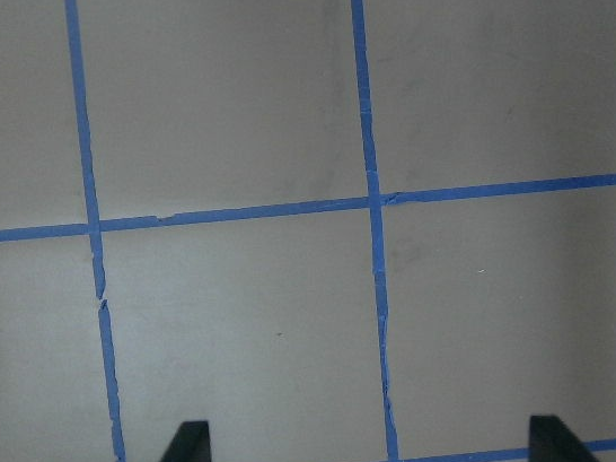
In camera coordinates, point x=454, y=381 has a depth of 46 cm.
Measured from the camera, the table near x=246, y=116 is 45 cm away.
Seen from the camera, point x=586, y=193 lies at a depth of 45 cm.
